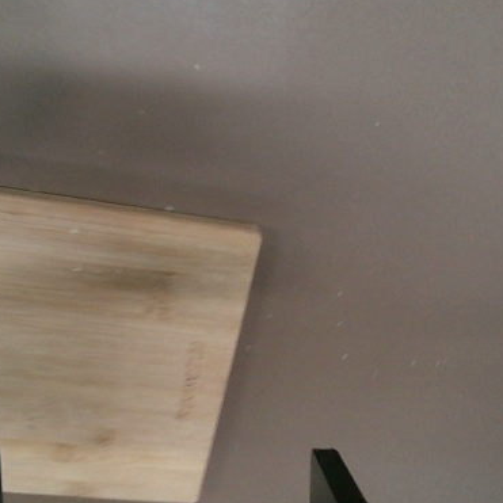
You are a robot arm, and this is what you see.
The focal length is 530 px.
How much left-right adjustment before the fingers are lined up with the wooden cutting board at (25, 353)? Left by 10.0 cm
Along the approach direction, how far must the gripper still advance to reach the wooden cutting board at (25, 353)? 18.6 cm
